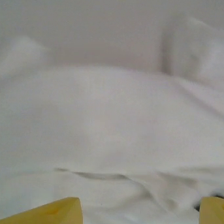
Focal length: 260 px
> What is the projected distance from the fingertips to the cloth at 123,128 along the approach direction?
14cm ahead.
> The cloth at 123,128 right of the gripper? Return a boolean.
False
